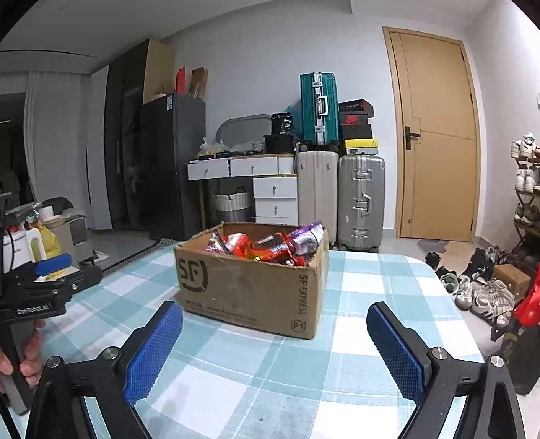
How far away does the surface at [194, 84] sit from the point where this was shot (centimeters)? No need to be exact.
213 centimeters from the camera.

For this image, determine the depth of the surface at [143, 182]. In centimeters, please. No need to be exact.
That's 211 centimeters.

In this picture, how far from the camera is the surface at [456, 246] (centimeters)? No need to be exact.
Roughly 170 centimeters.

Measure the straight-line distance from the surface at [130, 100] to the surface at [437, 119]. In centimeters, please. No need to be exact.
Around 307 centimeters, point to point.

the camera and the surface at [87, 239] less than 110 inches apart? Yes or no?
yes

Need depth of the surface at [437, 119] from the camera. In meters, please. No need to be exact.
Roughly 1.67 meters.

